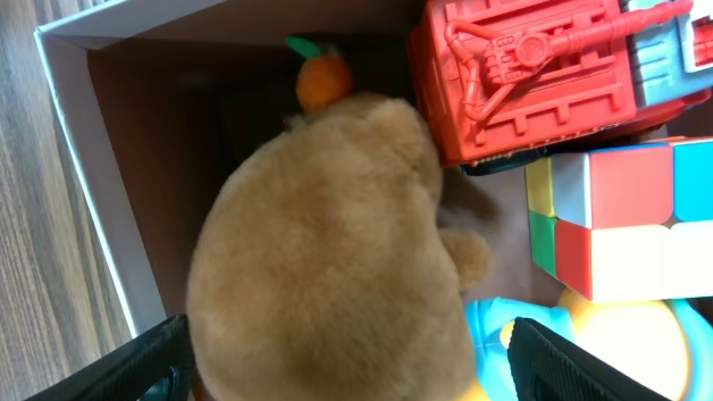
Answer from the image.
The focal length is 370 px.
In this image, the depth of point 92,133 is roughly 92 millimeters.
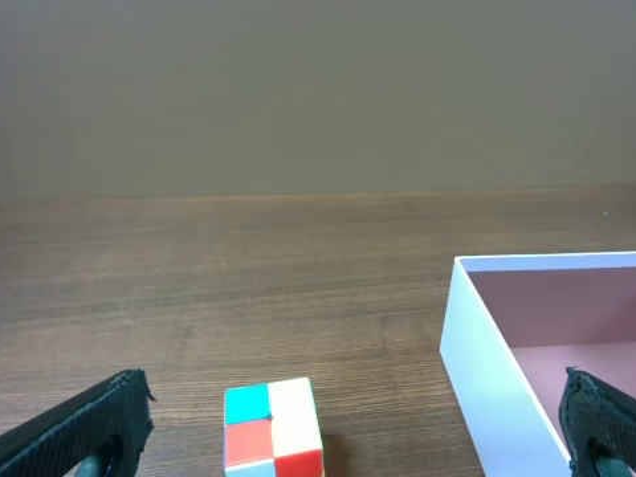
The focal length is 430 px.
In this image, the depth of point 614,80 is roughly 570 millimeters.
